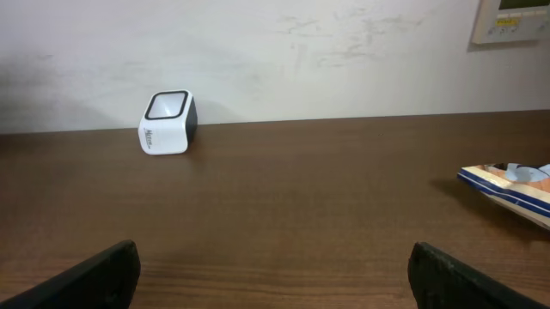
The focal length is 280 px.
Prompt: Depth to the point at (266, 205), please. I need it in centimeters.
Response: 37.8

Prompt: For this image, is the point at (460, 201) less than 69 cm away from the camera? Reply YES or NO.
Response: YES

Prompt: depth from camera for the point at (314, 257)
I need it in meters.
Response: 0.298

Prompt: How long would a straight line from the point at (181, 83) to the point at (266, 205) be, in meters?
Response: 0.368

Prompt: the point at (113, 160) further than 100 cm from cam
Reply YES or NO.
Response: NO

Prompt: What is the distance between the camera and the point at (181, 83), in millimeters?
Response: 603

